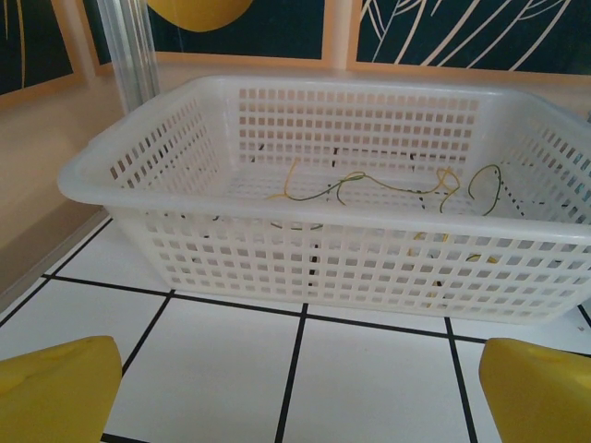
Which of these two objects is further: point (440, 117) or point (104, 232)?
point (440, 117)

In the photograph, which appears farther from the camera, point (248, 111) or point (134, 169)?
point (248, 111)

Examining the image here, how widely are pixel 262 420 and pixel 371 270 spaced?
0.102 metres

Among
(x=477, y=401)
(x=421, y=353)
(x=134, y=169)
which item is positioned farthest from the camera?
(x=134, y=169)

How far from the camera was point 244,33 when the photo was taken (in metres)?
0.440

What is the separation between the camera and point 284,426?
0.191 meters

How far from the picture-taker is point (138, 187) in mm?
260

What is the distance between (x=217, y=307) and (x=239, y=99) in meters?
0.235

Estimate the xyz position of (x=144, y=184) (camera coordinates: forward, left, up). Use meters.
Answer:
(0.269, 0.110, 0.029)

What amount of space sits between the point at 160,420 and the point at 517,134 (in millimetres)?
369

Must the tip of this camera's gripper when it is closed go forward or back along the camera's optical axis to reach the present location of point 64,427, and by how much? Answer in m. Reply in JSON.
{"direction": "back", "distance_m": 0.021}

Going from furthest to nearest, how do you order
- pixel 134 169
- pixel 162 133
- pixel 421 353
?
pixel 162 133
pixel 134 169
pixel 421 353

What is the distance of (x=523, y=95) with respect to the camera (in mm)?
350

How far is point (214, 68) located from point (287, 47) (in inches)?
3.92

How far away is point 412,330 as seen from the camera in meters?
0.245

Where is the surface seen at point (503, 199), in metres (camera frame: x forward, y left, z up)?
(0.344, -0.199, 0.023)

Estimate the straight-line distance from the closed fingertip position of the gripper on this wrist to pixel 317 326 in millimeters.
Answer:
158

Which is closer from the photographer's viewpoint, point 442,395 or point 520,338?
point 442,395

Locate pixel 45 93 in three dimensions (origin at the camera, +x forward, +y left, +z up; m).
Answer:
(0.353, 0.243, 0.127)

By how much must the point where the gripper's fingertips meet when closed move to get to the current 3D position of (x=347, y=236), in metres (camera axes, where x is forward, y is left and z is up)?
(0.094, -0.026, 0.027)

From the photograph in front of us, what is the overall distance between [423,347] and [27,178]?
370 millimetres

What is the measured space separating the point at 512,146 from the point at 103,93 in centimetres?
45.1

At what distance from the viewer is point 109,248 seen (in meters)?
0.310

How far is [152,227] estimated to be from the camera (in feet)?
0.686

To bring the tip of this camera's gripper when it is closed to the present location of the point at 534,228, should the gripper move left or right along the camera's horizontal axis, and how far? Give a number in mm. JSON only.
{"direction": "right", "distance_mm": 107}

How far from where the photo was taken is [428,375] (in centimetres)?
21.8

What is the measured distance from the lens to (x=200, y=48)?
458 millimetres
